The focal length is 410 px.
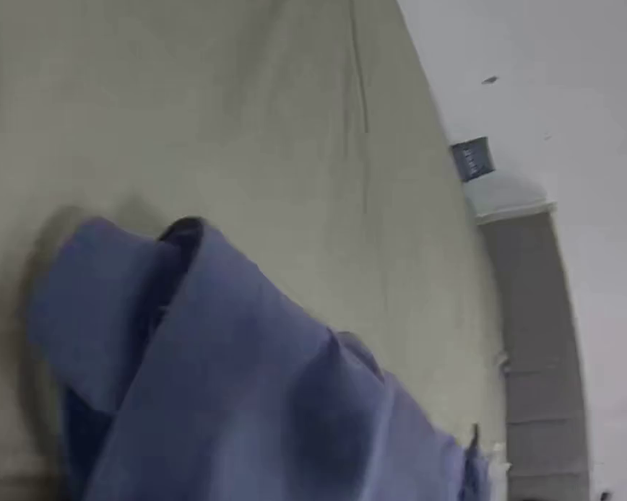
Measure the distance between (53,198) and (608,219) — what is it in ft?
6.666

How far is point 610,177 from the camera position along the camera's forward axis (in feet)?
4.488

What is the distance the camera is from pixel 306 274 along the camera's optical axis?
25.6cm

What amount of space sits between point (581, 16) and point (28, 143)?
133.6cm

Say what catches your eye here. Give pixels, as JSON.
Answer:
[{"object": "blurred shirt", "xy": [250, 474]}]

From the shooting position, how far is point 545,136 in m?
1.286

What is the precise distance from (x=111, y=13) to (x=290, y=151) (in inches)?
5.83

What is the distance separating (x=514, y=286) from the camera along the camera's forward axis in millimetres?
1301

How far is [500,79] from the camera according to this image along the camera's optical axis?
3.767ft

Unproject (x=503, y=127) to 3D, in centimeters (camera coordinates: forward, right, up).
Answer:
(129.3, 64.5, 44.5)

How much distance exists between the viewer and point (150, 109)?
15.5 cm

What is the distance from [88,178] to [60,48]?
50 mm

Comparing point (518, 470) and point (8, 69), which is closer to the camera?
point (8, 69)

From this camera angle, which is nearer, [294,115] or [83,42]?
[83,42]

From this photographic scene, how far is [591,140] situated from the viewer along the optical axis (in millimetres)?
1253

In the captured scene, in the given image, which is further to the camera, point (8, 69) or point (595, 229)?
point (595, 229)

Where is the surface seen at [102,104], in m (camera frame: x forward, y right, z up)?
(0.133, -0.075, 0.055)

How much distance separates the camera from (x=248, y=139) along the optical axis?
0.222 m
